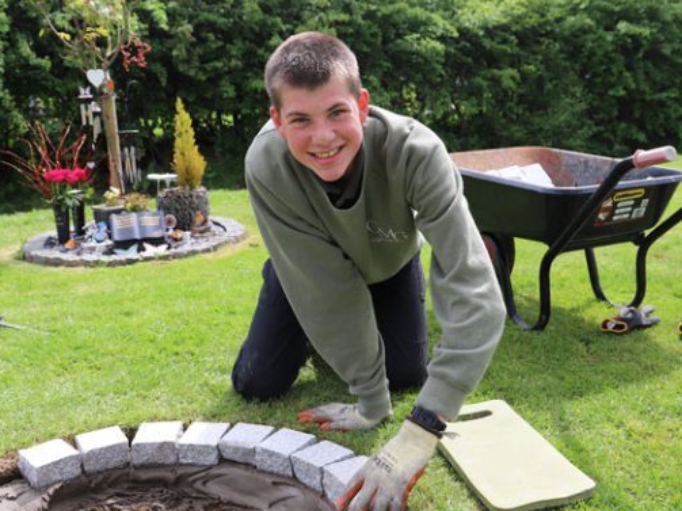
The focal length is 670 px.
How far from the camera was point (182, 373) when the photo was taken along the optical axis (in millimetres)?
2935

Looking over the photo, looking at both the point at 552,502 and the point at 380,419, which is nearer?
the point at 552,502

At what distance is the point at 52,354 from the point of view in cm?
321

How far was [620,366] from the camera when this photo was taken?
2.82 meters

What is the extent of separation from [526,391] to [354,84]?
1.48 metres

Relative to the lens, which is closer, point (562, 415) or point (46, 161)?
point (562, 415)

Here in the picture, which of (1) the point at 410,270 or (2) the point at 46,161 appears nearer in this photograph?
(1) the point at 410,270

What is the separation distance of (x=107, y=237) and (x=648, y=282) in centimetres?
408

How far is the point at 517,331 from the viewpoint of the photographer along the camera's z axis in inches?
128

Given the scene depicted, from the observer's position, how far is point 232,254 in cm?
527

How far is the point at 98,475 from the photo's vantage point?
2222mm

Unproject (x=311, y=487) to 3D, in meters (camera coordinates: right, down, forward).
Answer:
(-0.09, 0.73, 2.11)

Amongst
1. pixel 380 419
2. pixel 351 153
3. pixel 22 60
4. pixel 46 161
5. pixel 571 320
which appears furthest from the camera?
pixel 22 60

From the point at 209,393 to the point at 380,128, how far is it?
1.33m

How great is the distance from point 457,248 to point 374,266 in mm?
536

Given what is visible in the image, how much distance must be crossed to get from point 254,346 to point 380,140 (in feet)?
3.27

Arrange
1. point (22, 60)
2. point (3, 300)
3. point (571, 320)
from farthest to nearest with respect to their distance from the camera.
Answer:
point (22, 60) → point (3, 300) → point (571, 320)

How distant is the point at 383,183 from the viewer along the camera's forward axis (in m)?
2.13

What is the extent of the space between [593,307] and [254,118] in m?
6.56

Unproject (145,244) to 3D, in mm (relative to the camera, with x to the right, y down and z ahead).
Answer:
(-1531, -86, 5364)

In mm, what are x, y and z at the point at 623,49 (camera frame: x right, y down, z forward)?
(5012, -3662, 11469)

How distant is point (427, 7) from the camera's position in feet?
33.8

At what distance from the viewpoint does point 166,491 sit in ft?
7.16
